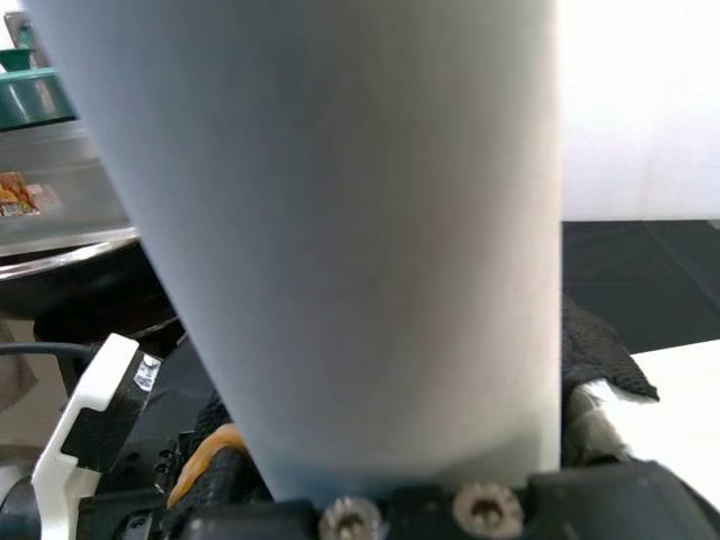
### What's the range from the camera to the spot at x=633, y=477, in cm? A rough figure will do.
6 cm

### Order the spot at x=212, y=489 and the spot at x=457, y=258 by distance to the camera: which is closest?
the spot at x=457, y=258

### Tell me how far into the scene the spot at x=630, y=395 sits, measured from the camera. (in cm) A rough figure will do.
7 cm

